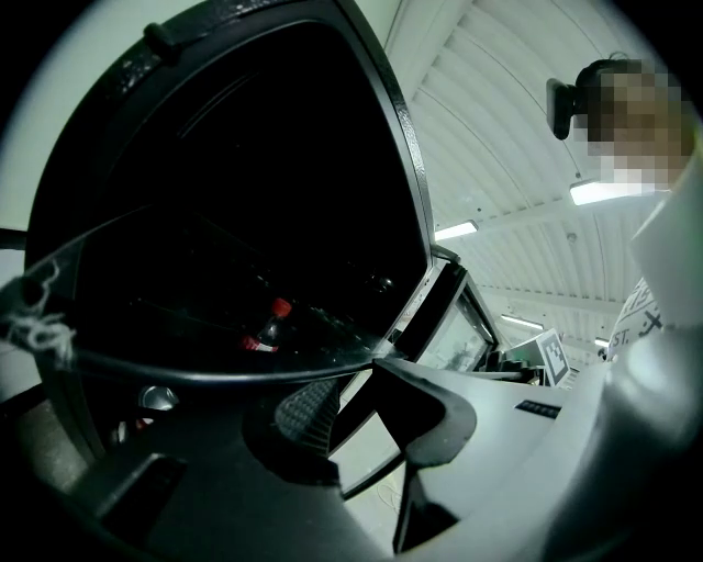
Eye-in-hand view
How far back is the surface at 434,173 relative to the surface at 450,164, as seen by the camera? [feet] ~1.0 ft
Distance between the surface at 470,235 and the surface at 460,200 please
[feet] ~2.4 ft
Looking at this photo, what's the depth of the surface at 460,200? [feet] ~6.2 ft
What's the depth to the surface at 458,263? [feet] ~0.8 ft
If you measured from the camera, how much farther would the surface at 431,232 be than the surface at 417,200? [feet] ~0.2 ft
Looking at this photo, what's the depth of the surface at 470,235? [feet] ~7.7 ft
